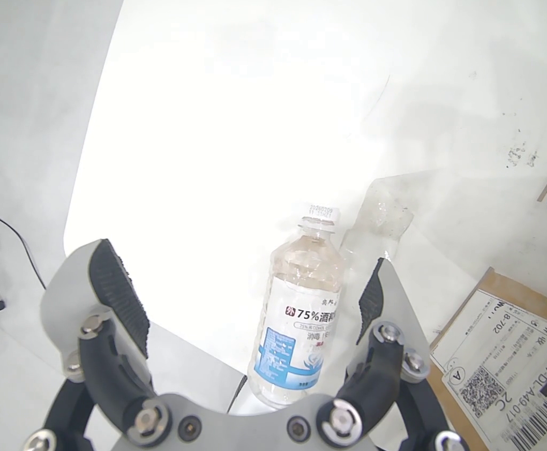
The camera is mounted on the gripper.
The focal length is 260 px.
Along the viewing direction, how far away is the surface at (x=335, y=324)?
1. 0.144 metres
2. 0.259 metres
2.
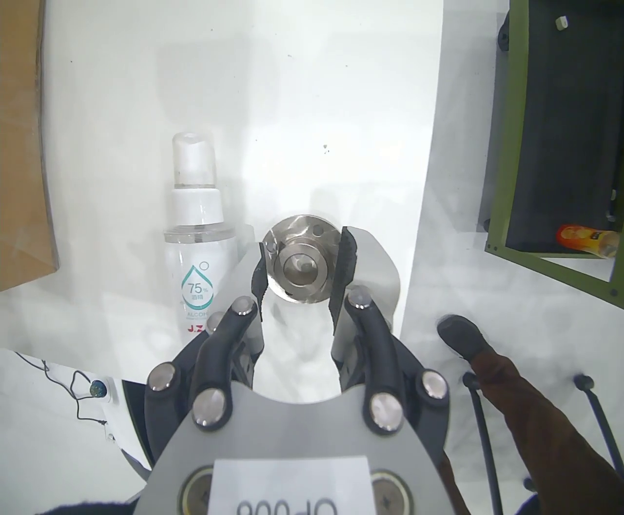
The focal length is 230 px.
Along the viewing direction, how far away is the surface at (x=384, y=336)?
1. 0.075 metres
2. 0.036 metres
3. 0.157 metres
1.
